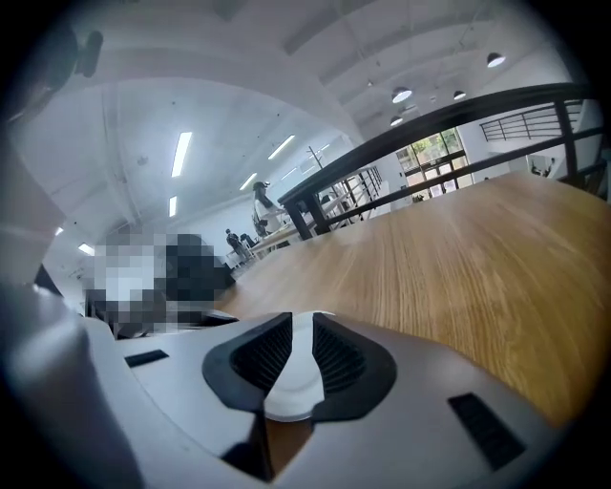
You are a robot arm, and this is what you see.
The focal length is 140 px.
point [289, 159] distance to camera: 5.43 metres
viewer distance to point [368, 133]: 4.92 metres
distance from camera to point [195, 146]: 2.74 metres
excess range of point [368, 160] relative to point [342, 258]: 0.13 metres
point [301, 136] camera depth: 4.57 metres
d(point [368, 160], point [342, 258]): 0.42 metres
